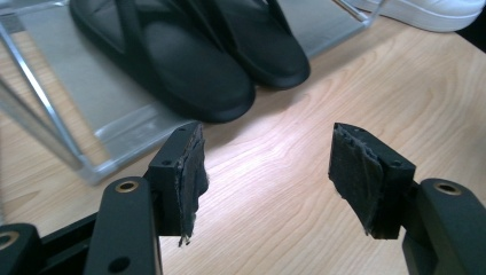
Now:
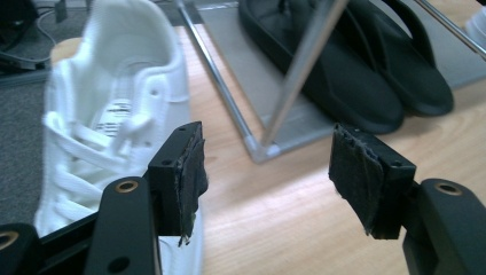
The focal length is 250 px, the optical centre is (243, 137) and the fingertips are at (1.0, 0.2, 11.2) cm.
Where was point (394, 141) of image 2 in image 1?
[257, 120]
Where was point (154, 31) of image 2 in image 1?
out of view
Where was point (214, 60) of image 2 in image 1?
[40, 73]
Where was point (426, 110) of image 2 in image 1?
[284, 82]
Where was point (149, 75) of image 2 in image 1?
out of view
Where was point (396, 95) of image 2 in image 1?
[245, 74]
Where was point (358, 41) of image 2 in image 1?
[202, 22]
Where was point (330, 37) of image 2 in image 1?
[174, 22]
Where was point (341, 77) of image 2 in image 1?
[181, 66]
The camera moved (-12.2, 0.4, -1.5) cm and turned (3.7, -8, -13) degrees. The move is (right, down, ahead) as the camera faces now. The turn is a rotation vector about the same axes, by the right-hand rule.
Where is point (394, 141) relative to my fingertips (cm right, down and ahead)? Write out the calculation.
In image 1: (257, 120)
Lens distortion: small
Corrected for the turn = (257, 120) rotated by (-3.7, 8, 13) degrees = (294, 144)
Shift in x = 294 − 394 = -100 px
Pixels from centre = 294 − 243 = 51 px
Depth = (focal length × move right − pixels from centre × move ahead) ÷ shift = (250 × (-12.2) − 51 × (-1.5)) ÷ (-100) = (-3050 − (-76.5)) ÷ (-100) = -2973.5 ÷ (-100) = 29.7 cm
Right of the camera ≈ 18.2 cm
Down from the camera ≈ 0.5 cm
From the fingertips = (right, down, depth) − fingertips = (18.2, 0.5, 29.7) − (1.0, 0.2, 11.2) = (17.2, 0.3, 18.5) cm
Between the fingers? no
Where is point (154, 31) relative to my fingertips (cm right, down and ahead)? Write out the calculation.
In image 1: out of view, so can't triangulate
Depth ≈ 21.9 cm
Right of the camera ≈ -7.9 cm
Down from the camera ≈ -9.4 cm
From the fingertips = (right, down, depth) − fingertips = (-7.9, -9.4, 21.9) − (1.0, 0.2, 11.2) = (-8.9, -9.6, 10.7) cm
Between the fingers? no
